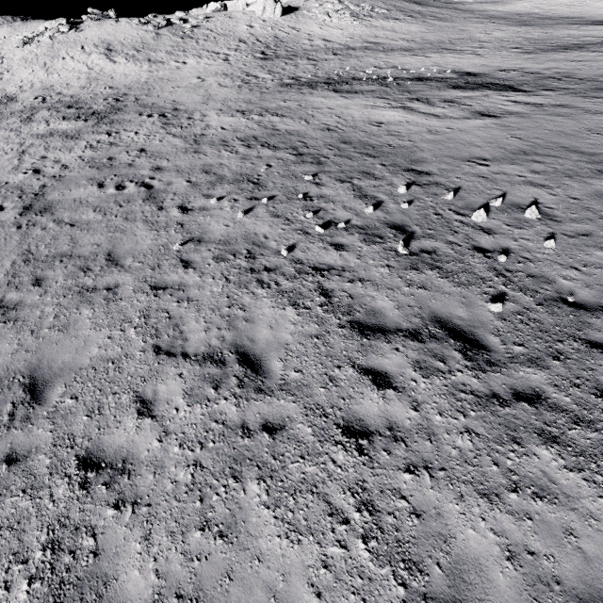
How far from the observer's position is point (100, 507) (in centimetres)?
421

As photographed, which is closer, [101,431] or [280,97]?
[101,431]

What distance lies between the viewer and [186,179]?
1243 centimetres

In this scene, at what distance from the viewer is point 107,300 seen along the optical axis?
7.42 meters

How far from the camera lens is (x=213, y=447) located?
184 inches

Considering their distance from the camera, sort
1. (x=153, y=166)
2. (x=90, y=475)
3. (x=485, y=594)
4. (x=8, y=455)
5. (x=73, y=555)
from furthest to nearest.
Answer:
1. (x=153, y=166)
2. (x=8, y=455)
3. (x=90, y=475)
4. (x=73, y=555)
5. (x=485, y=594)

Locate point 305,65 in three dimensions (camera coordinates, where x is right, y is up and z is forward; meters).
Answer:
(0.44, 24.23, 30.95)

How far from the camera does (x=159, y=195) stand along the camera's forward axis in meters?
11.5

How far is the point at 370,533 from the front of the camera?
12.3 feet

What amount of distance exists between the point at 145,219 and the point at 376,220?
303 inches

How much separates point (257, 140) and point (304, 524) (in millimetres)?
15993

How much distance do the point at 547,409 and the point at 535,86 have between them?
2413cm

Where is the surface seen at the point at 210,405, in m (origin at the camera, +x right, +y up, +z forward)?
(-1.56, -1.79, 5.18)

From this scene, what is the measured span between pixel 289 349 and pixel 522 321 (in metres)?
4.63

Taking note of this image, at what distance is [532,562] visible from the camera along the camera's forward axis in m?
3.45

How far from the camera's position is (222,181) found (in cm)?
1202

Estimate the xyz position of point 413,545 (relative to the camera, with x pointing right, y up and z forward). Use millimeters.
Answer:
(1352, -2949, 3650)

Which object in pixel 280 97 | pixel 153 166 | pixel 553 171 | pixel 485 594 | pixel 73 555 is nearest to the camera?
pixel 485 594

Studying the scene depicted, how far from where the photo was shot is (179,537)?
3889mm

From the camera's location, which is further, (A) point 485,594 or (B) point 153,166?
(B) point 153,166

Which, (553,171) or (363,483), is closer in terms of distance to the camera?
(363,483)

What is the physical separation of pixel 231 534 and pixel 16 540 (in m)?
2.90

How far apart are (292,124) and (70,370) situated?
16162 millimetres
